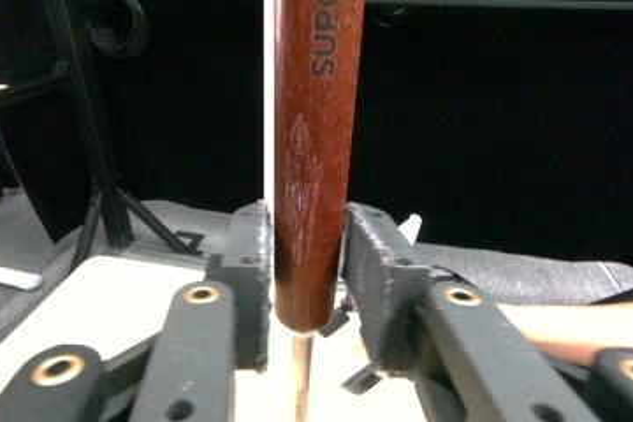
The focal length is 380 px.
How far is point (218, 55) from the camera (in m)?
1.29
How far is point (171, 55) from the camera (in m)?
1.33
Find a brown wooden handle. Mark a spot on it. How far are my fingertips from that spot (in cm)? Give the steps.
Where the fingertips would meet: pixel (307, 236), depth ≈ 11.4 cm
Brown wooden handle: pixel (319, 23), depth ≈ 7.7 cm
Forward = object depth - fingertip depth = 7.7 - 11.4 = -3.7 cm
Right of the fingertips ≈ -0.1 cm
Down from the fingertips ≈ -4.5 cm
Straight-line distance = sqrt(forward^2 + right^2 + down^2) = sqrt((-3.7)^2 + (-0.1)^2 + (-4.5)^2) = 5.8 cm
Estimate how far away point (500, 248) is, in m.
1.38
